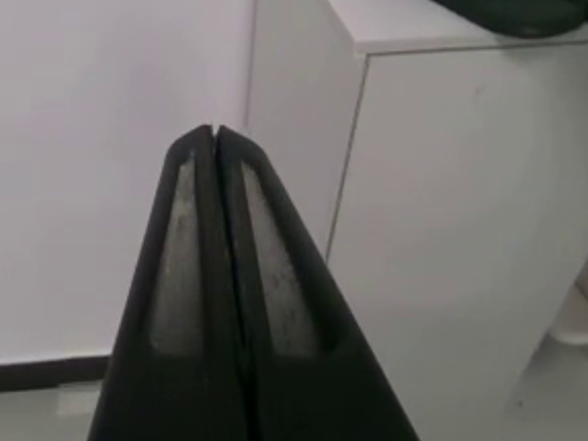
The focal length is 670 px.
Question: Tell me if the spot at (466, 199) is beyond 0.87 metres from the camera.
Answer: Nope.

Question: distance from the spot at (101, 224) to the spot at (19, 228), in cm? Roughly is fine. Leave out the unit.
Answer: 10

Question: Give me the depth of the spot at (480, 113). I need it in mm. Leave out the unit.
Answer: 489

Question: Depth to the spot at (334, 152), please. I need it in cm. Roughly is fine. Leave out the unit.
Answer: 50

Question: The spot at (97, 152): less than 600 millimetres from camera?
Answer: Nope.

